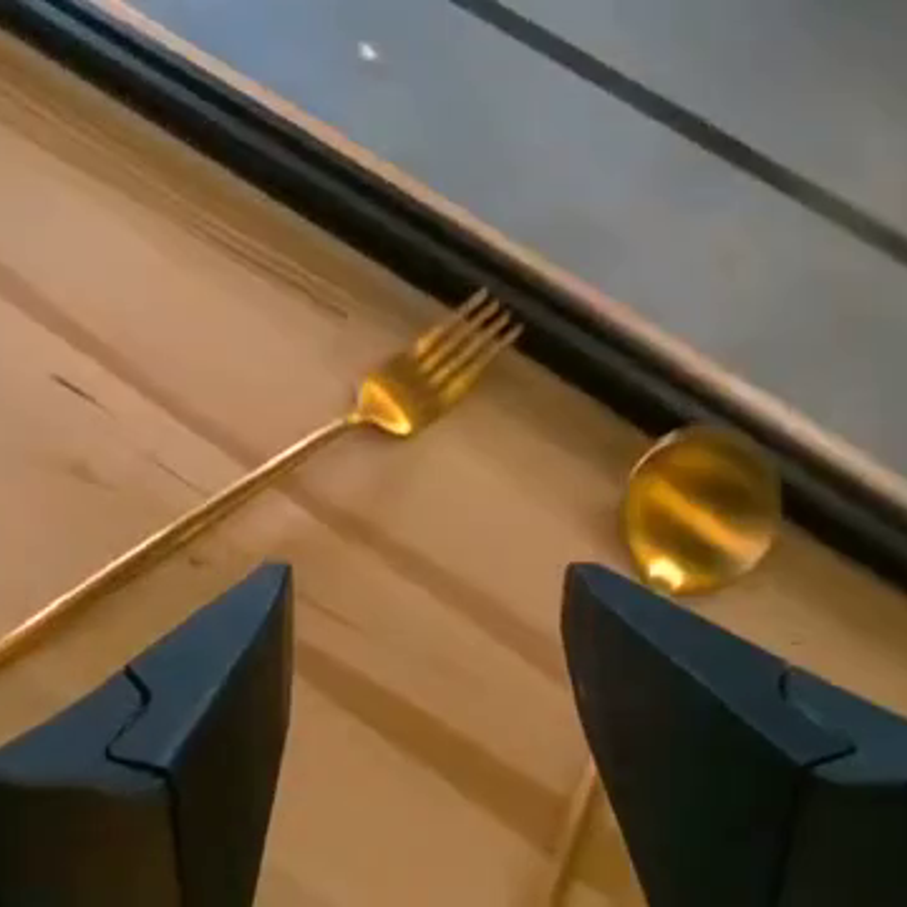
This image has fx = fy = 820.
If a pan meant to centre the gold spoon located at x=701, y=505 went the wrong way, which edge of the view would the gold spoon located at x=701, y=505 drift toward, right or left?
right
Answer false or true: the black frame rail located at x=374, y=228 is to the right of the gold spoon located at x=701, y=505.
false
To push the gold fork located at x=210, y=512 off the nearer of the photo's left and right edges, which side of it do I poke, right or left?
right
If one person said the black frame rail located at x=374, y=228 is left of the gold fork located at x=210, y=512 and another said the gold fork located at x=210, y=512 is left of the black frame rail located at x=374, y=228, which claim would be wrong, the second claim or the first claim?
the first claim
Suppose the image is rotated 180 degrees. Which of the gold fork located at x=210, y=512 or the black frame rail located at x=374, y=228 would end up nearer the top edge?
the gold fork
